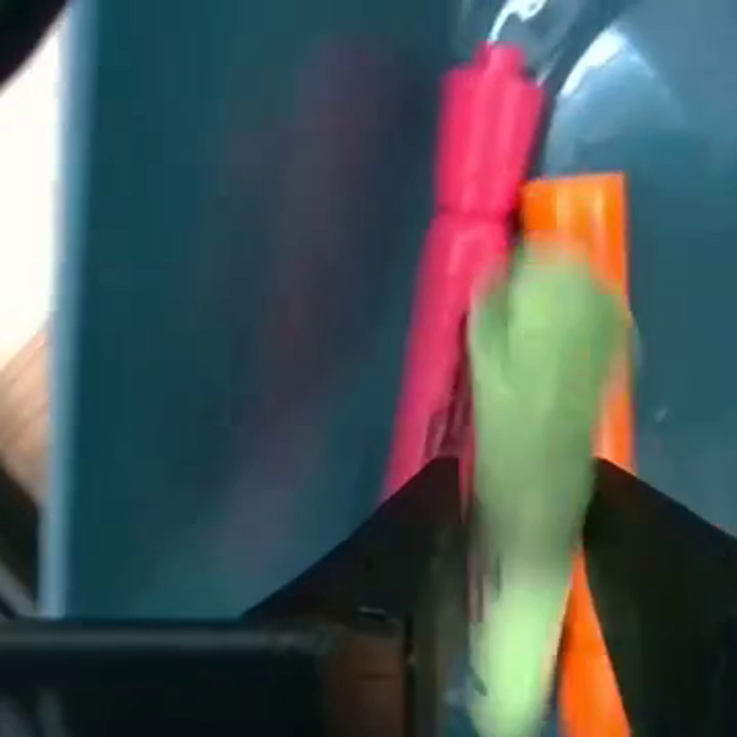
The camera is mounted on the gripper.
Q: Approaching the orange marker located at (592, 228) to sweep it over to the pink marker located at (469, 269): come at it from the right or left, in camera terms?
A: right
Q: In OpenGL-style texture coordinates with v = 0 at the bottom of the image, which has the smaller v, the orange marker located at (592, 228) or the pale green marker located at (531, 389)?
A: the pale green marker
Q: Would a coin placed midway between the orange marker located at (592, 228) and the pink marker located at (469, 269) be on the right of the pink marker located at (469, 269) in the photo?
A: yes
Q: After rotating the image 180 degrees, would the pink marker located at (469, 269) be shown lower than the pale green marker located at (531, 389)?
A: yes
Q: For a person standing where the camera is and facing the same way, which hand, right or left, is farther from the pale green marker located at (531, 389)?
A: left
